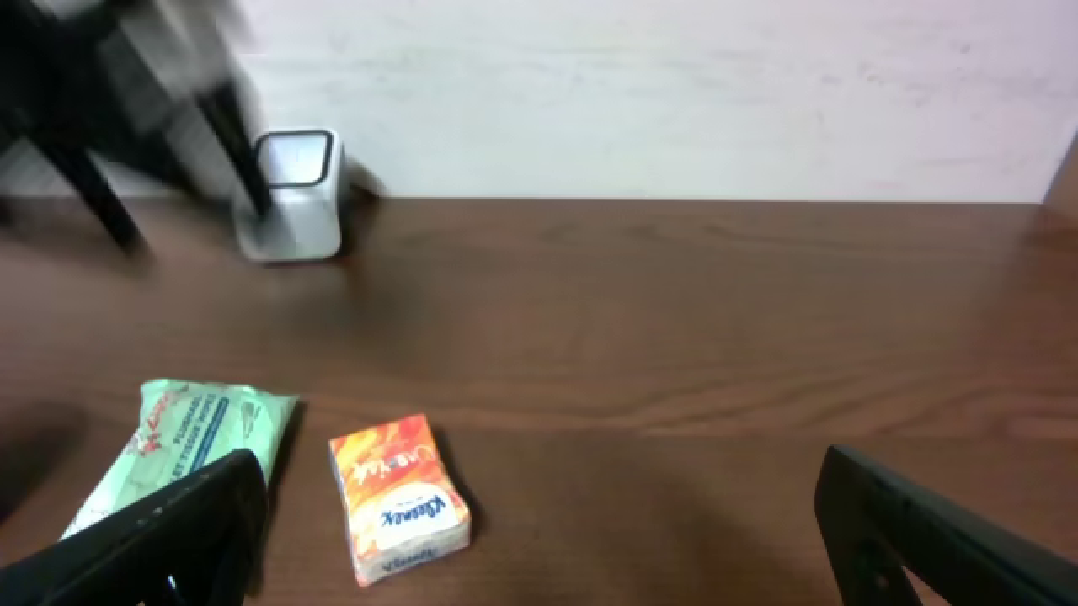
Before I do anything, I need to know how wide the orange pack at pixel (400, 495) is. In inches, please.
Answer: Somewhere near 1.9 inches.
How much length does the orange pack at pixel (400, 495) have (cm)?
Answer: Around 7.0 centimetres long.
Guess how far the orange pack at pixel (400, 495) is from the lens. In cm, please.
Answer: The depth is 24.6 centimetres.
